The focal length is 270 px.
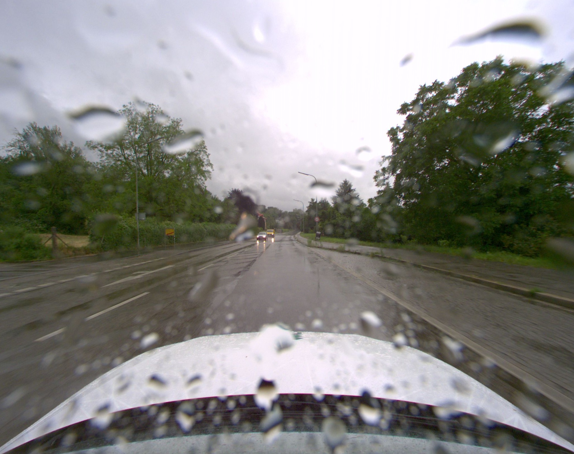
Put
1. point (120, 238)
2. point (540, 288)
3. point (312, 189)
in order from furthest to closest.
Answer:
point (312, 189)
point (120, 238)
point (540, 288)

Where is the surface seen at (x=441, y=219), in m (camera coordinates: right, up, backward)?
(10.81, 0.54, -19.50)

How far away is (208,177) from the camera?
45.5 m

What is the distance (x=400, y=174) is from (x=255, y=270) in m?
15.9

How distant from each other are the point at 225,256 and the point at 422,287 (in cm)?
1110

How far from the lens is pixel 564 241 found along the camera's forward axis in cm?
1190

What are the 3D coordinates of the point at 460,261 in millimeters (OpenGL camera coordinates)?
(6993, -1390, -11275)

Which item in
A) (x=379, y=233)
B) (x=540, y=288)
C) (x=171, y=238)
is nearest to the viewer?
(x=540, y=288)

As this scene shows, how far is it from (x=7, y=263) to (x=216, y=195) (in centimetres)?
3974

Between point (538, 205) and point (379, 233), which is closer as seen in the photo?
point (538, 205)

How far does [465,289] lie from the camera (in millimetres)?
6792

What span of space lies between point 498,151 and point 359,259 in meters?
9.89

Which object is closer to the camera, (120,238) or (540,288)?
(540,288)

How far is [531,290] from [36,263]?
65.6 feet

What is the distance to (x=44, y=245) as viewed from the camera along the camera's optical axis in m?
14.0

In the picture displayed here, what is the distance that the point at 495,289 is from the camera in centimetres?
709

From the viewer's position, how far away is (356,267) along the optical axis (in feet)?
35.3

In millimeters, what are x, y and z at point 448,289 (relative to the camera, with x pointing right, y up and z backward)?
(3898, -1507, -6717)

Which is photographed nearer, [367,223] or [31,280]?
[31,280]

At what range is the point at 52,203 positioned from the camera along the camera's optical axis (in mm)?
45579

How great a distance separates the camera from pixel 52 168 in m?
42.5

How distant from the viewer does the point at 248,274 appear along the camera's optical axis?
907cm

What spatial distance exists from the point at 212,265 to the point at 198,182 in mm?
39276
